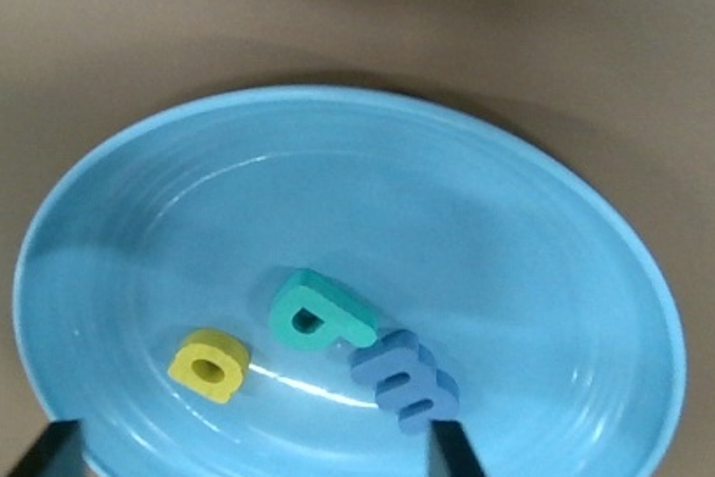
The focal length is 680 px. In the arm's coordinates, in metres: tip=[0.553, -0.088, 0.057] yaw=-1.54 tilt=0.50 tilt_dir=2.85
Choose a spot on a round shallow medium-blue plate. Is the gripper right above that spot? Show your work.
Round shallow medium-blue plate: pixel (479, 248)
Spot straight below the gripper: (292, 306)
Gap right in the image ≈ 0.053 m
Gap up in the image ≈ 0.022 m
Image right, in the arm's axes = (cos(yaw), sin(yaw)) = (cos(-1.54), sin(-1.54)) = (0.031, -1.000)
Image up, in the arm's axes = (-sin(yaw), cos(yaw)) = (1.000, 0.031)
Move = gap right × image right + gap up × image up = 0.053 × (0.031, -1.000) + 0.022 × (1.000, 0.031) = (0.024, -0.052) m
Target = tip + move = (0.553, -0.088) + (0.024, -0.052) = (0.577, -0.140) m
Length of the move = √(0.024² + (-0.052)²) = 0.057 m
Lined up (within 0.02 m)? 0.057 ≥ 0.02, so no
